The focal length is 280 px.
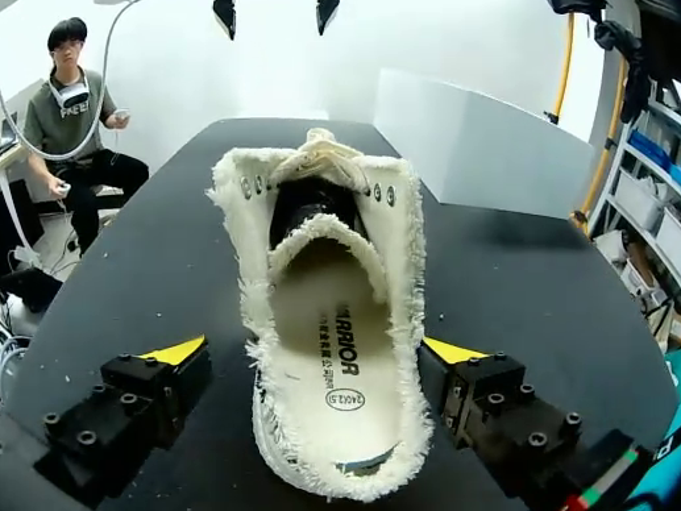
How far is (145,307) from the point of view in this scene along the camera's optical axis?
0.15 meters

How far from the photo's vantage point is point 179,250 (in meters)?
0.20

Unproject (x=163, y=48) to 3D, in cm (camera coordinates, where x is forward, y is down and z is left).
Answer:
(95.8, -113.3, 93.1)

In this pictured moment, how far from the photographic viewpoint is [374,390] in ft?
0.36

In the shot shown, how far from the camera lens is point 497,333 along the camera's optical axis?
0.18 m

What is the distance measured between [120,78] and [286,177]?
180.6 centimetres

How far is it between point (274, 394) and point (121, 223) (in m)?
0.26

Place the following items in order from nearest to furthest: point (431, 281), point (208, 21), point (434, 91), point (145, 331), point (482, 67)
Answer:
point (145, 331)
point (431, 281)
point (434, 91)
point (208, 21)
point (482, 67)

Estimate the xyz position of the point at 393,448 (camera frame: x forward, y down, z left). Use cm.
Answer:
(8.6, 7.4, -2.2)

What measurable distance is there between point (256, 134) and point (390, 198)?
42.1 cm

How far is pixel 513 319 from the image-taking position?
187 mm

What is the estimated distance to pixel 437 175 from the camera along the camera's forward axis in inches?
12.67

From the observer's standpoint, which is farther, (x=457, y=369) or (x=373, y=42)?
(x=373, y=42)

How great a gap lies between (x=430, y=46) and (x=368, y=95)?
45.9cm

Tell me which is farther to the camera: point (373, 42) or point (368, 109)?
point (368, 109)

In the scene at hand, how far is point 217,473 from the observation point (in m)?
0.09

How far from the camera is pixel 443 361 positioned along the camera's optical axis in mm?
86

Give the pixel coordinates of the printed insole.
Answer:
[335,343]
